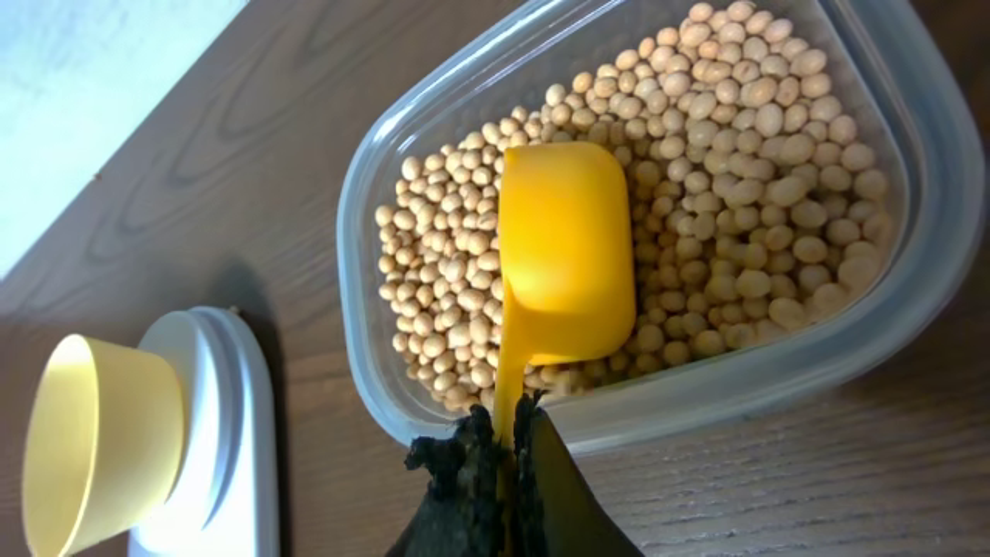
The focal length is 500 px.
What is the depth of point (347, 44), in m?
0.325
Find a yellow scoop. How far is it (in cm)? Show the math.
Location: (565, 246)
Edges: (505, 292), (635, 296)
Apparent size = √((635 - 505)² + (296 - 292)²) = 130 px
Actual size ≈ 3.3 cm
Depth = focal length × actual size / apparent size = 500 × 3.3 / 130 = 12.7 cm
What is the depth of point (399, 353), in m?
0.162
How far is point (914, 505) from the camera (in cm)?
13.3
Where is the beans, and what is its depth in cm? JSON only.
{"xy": [743, 184], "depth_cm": 12.2}
